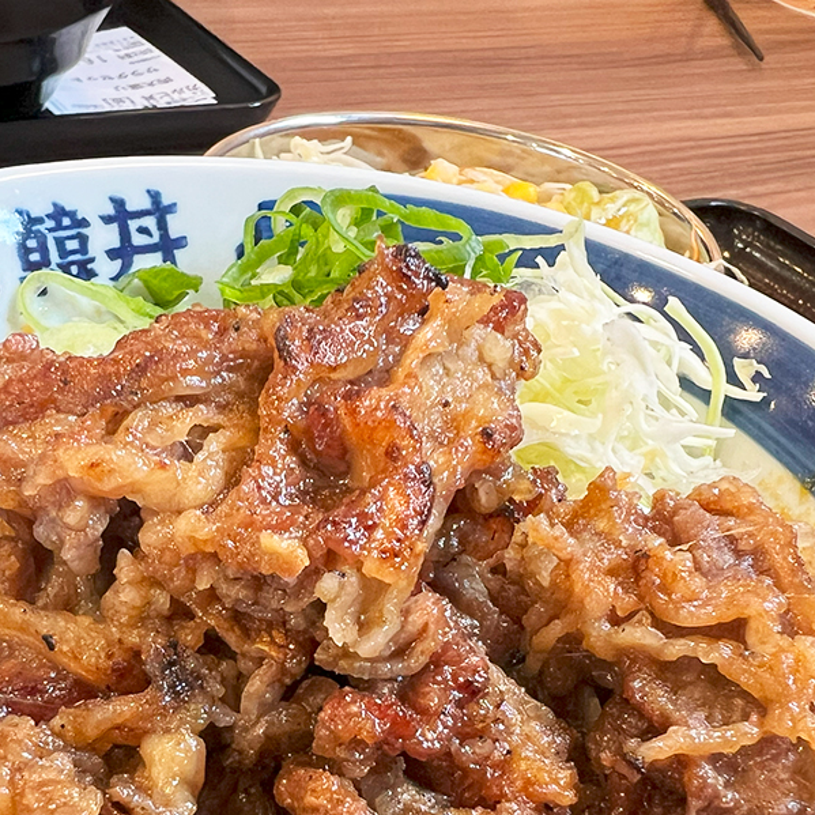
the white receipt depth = 56.2 cm.
